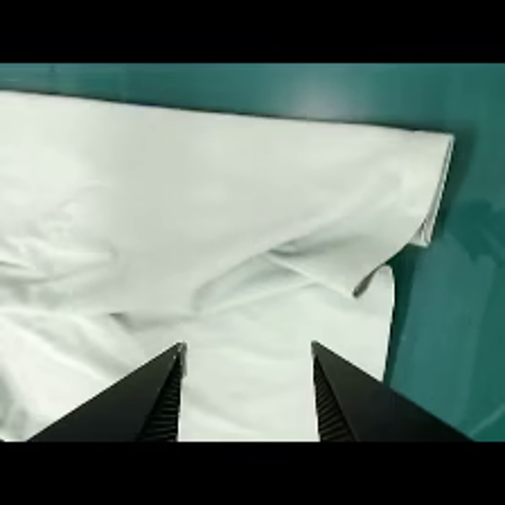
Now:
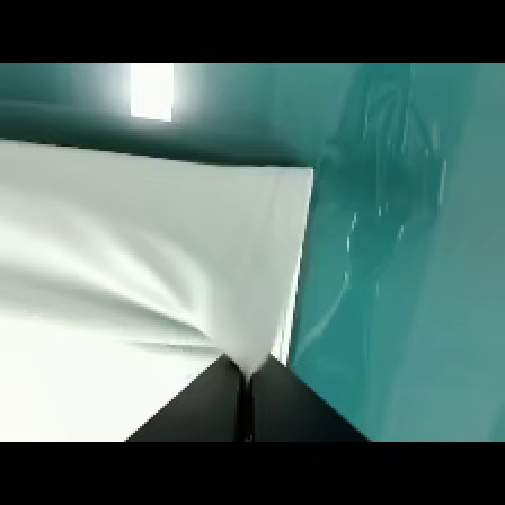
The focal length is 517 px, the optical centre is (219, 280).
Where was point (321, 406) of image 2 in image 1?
on the gripper
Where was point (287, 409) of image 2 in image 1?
on the gripper
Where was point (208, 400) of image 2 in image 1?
on the gripper
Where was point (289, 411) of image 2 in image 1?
on the gripper
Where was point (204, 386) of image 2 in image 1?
on the gripper
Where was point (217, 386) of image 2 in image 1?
on the gripper
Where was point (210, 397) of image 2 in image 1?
on the gripper
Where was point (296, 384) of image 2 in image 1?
on the gripper
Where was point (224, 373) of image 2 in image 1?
on the gripper
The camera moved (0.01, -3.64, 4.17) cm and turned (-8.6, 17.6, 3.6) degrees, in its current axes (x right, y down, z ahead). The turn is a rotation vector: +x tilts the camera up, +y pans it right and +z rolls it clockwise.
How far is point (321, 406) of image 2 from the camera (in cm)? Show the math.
Same point in image 1: it moves with the camera, so can't triangulate
Estimated depth ≈ 12.3 cm
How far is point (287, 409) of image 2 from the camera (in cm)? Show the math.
Same point in image 1: it moves with the camera, so can't triangulate
Estimated depth ≈ 12.0 cm
